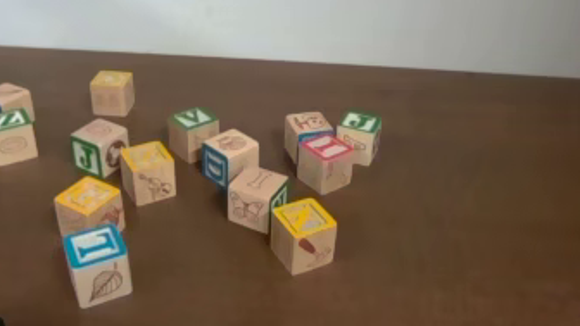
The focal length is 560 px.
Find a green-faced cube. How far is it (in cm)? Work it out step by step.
Location: (361, 126)
Edge pixels: (337, 133), (378, 142)
Size in pixels = √((378 − 337)² + (142 − 133)²) = 42 px
Real size ≈ 3.2 cm
Depth = focal length × real size / size in pixels = 560 × 3.2 / 42 = 42.7 cm
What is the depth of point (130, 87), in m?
0.505
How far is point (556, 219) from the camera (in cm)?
39.5
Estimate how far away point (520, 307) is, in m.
0.322
